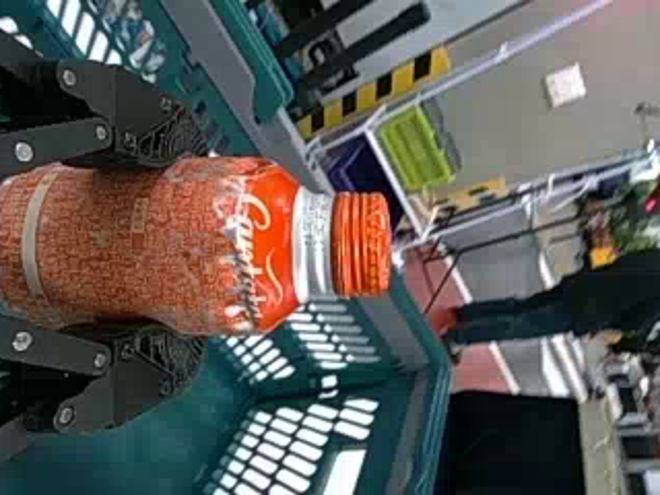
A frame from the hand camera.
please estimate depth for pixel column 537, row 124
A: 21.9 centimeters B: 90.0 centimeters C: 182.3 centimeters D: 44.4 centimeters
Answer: C: 182.3 centimeters
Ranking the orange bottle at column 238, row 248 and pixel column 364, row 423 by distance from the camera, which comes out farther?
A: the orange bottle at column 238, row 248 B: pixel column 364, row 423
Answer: B: pixel column 364, row 423
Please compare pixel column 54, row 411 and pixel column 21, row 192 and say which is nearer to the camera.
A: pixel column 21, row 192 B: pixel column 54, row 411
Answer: B: pixel column 54, row 411
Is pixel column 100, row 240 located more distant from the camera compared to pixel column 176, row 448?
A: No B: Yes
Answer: A: No
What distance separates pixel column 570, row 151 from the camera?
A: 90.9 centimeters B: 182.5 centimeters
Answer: B: 182.5 centimeters
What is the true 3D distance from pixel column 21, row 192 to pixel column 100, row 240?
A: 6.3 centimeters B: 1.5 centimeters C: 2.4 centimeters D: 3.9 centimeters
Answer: D: 3.9 centimeters
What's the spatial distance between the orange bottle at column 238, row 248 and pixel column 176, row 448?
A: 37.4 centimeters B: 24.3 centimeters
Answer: A: 37.4 centimeters
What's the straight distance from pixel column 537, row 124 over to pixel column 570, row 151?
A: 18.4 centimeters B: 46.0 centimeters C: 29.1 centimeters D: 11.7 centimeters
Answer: A: 18.4 centimeters
